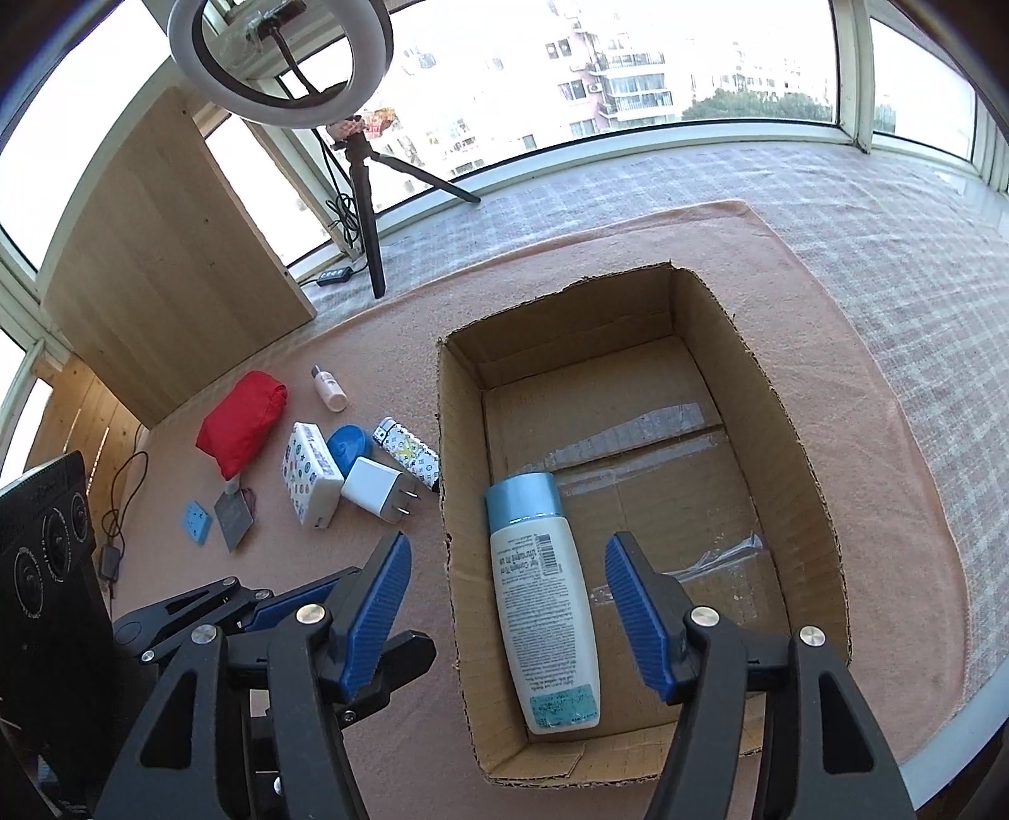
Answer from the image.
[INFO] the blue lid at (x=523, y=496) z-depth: 8 inches
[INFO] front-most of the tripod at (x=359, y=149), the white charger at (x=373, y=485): the white charger
